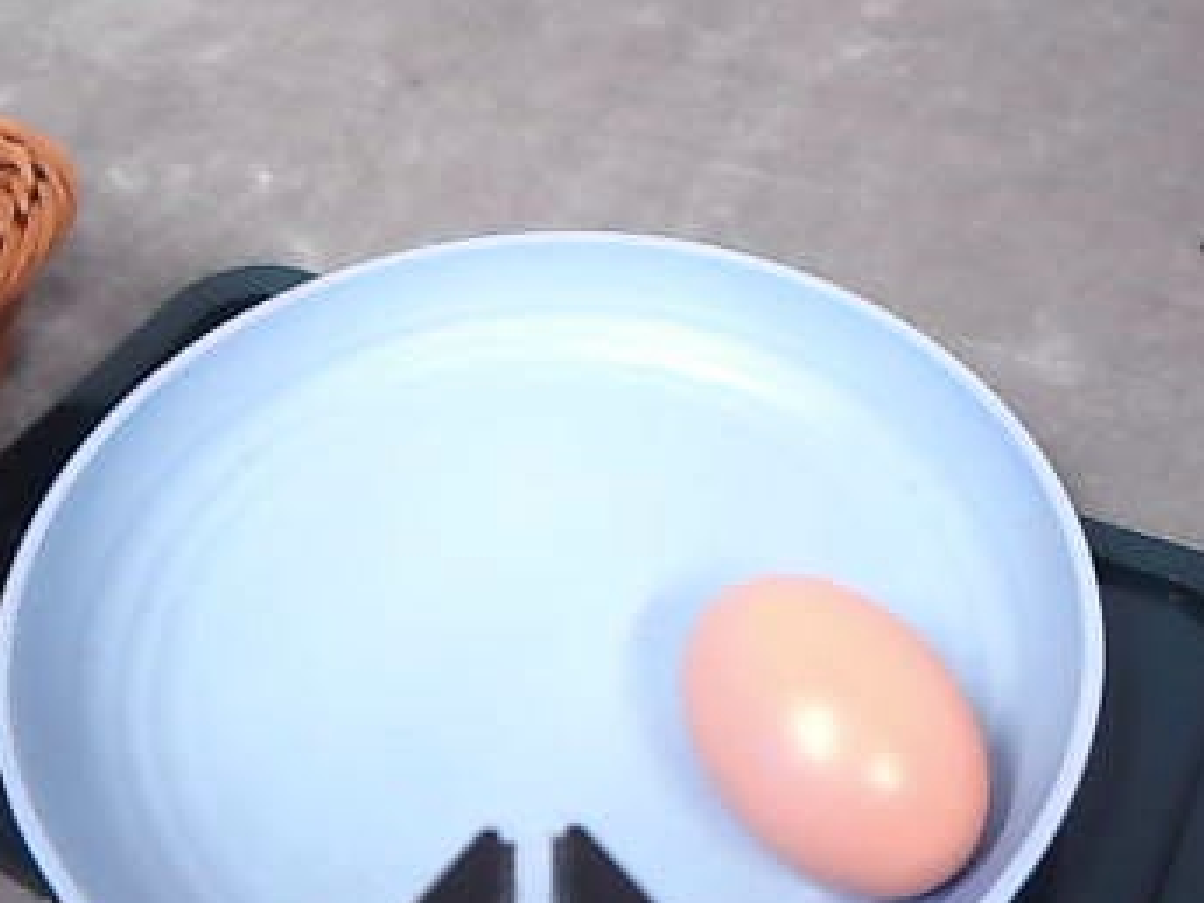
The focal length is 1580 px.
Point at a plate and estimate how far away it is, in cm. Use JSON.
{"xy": [351, 596], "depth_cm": 31.6}
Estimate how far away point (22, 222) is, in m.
0.332
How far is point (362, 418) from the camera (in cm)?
34.3
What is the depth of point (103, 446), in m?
0.315
